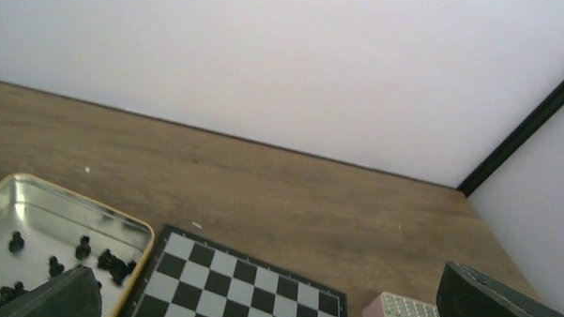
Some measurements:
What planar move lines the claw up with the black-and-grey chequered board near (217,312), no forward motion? 6.1 centimeters to the left, then 28.5 centimeters down
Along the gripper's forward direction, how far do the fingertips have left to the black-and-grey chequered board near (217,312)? Approximately 24.6 centimeters
